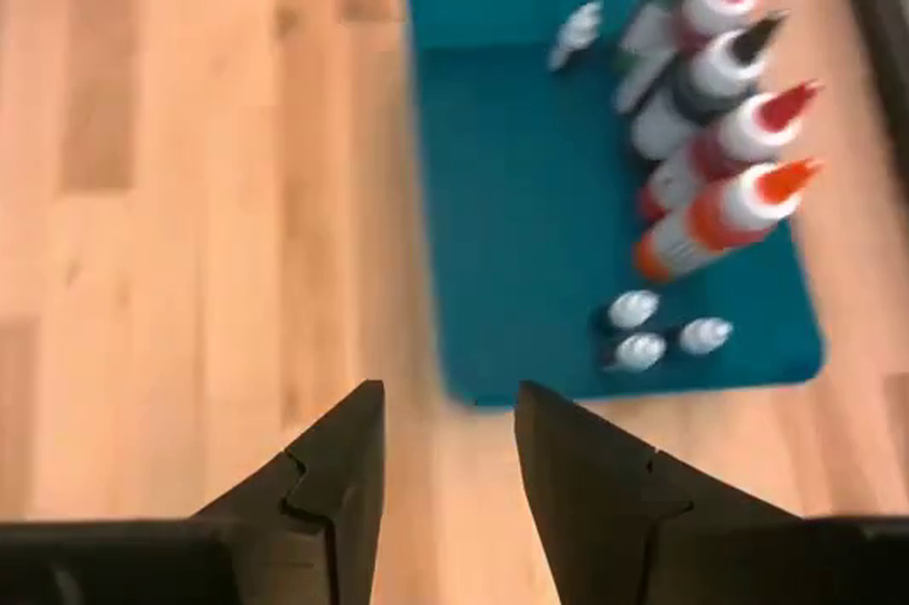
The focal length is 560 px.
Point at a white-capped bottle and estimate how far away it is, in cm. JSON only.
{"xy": [742, 142], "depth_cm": 25.4}
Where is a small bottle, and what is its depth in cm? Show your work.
Position in the image: (636, 351)
Edge pixels: (606, 352), (664, 352)
Size in the image = 664 - 606 = 58 px
True size ~ 3.2 cm
Distance from the camera = focal length * true size / size in the image = 560 * 3.2 / 58 = 30.9 cm
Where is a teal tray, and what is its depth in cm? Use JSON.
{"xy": [534, 178], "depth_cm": 34.8}
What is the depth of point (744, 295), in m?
0.317
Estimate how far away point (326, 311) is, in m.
0.325
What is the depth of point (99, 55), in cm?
35.7
